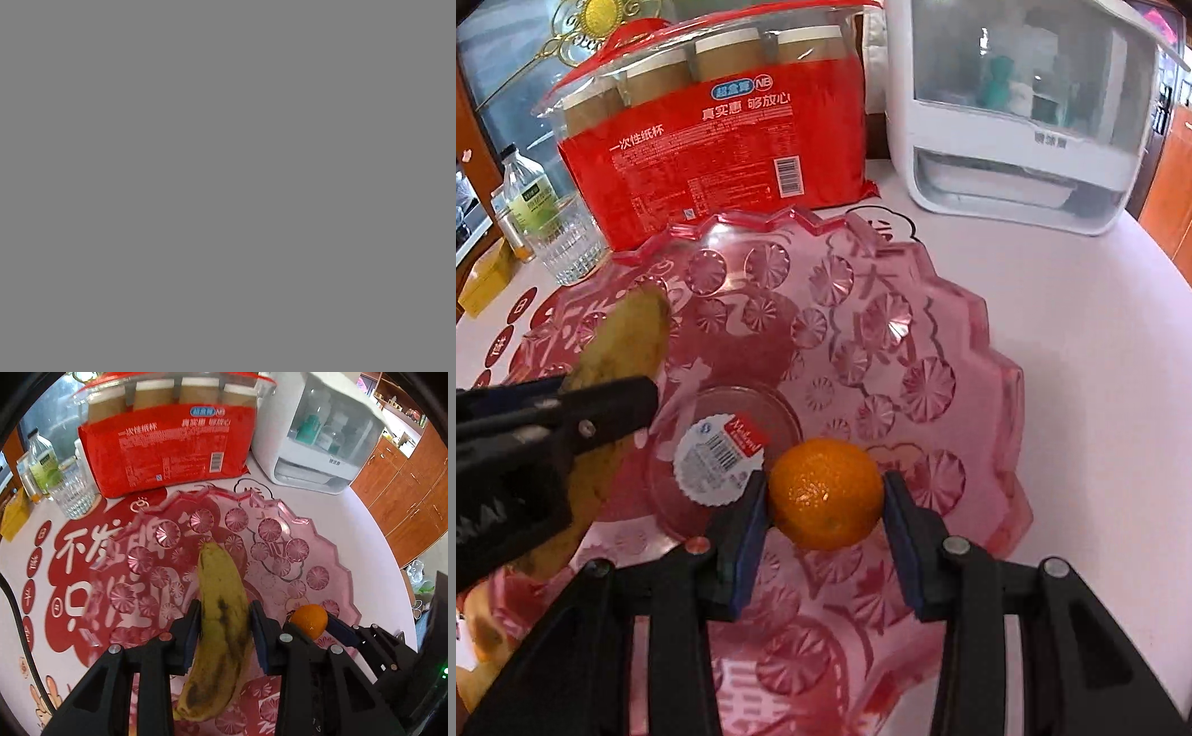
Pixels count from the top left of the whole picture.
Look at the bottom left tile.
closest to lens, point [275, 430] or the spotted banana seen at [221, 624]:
spotted banana seen at [221, 624]
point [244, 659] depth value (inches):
3.7
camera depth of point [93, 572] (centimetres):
12.2
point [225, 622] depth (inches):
3.8
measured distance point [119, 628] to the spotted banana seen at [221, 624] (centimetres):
10.1
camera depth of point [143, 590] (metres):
0.165
